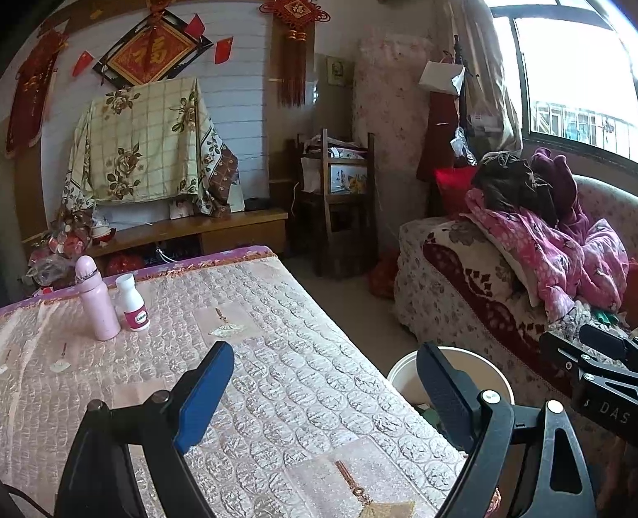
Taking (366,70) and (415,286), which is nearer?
(415,286)

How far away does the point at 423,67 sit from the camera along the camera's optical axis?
1252mm

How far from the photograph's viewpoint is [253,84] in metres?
1.449

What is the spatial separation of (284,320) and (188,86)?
1.570 metres

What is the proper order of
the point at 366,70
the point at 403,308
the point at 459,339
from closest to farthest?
1. the point at 459,339
2. the point at 403,308
3. the point at 366,70

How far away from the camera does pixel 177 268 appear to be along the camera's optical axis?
681 millimetres

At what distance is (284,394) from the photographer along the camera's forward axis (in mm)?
298

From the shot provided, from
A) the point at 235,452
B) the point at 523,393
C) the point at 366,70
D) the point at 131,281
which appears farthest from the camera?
the point at 366,70

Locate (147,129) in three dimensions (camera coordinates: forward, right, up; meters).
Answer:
(1.138, -1.036, 0.803)

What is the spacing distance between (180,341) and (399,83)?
72.80 inches

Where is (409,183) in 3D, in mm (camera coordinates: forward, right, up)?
(1610, 615, 523)

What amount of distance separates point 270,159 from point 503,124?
1.576 metres

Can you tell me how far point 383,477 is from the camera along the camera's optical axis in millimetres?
182

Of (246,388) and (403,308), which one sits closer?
(246,388)

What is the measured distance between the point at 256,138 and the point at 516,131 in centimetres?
173.4

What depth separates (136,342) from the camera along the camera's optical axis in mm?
365

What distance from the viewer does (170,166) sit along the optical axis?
1299 mm

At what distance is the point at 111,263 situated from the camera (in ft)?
3.783

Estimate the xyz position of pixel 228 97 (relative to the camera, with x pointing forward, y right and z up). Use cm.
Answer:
(141.2, -61.8, 112.0)

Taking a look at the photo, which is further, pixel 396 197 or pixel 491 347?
pixel 396 197

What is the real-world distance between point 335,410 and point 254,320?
0.794 feet

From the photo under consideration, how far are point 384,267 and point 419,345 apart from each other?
20.80 inches

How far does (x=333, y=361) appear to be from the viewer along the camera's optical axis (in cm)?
35.6
